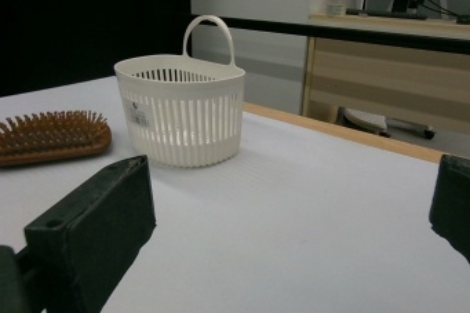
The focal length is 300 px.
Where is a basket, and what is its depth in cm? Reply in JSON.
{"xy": [182, 110], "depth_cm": 30.4}
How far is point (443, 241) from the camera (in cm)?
24.9
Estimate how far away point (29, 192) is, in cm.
28.4
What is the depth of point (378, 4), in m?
1.996
